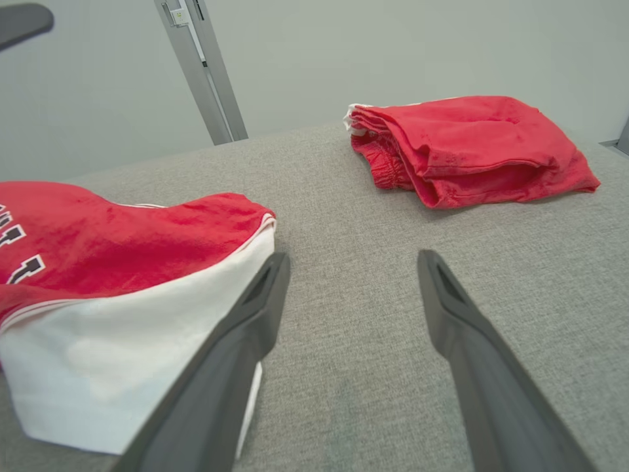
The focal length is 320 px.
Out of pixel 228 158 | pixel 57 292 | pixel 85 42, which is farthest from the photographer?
pixel 85 42

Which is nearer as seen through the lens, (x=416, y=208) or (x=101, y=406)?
(x=101, y=406)

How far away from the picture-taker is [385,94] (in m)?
0.68

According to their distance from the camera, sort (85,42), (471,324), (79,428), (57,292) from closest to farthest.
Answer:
(471,324), (79,428), (57,292), (85,42)

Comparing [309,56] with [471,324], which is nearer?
[471,324]

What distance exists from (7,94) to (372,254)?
0.76 metres

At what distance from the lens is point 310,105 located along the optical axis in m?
0.68

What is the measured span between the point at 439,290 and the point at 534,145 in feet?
0.65

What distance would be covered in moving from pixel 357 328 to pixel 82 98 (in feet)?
2.33

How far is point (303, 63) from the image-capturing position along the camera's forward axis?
631mm

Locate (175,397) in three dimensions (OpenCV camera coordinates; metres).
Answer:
(-0.026, 0.031, 0.063)

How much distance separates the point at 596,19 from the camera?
60.7 cm

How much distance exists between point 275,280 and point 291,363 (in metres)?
0.09

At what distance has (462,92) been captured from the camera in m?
0.69

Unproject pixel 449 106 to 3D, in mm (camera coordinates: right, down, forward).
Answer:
(122, -118, 284)

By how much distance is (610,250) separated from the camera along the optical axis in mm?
184

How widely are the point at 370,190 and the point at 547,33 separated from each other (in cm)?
68.9

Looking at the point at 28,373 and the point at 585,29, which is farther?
the point at 585,29

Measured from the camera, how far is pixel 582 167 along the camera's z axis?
0.22 meters

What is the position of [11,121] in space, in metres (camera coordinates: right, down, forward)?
(-0.578, -0.218, 0.628)

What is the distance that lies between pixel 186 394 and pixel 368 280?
143 millimetres

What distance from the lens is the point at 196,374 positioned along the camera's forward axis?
0.221ft

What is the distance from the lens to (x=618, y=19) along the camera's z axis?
0.61 meters
